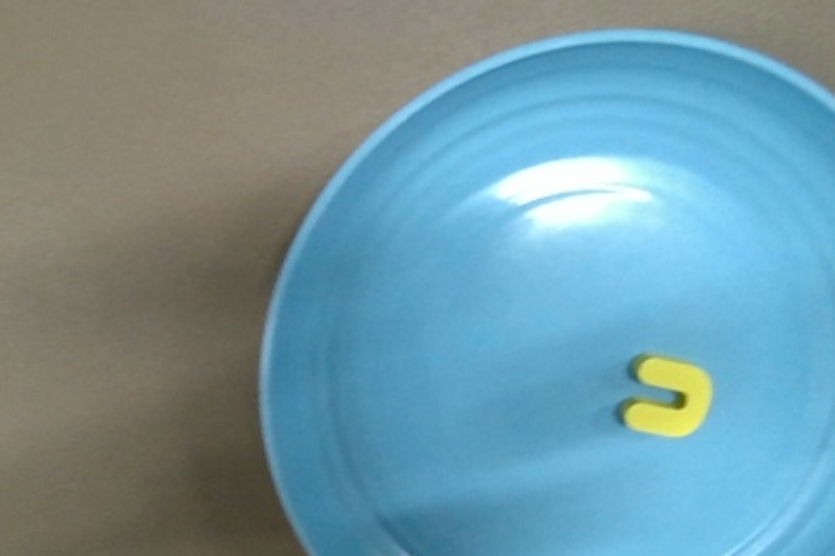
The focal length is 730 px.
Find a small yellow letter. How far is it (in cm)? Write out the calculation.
Pixel: (694, 396)
Edge pixels: (658, 435), (677, 360)
Apparent size = √((677 − 658)² + (435 − 360)²) = 77 px
Actual size ≈ 2.4 cm
Distance = focal length × actual size ÷ apparent size = 730 × 2.4 ÷ 77 = 22.8 cm
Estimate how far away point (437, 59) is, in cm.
21.0
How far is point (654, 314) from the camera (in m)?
0.22
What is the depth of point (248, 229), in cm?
22.0
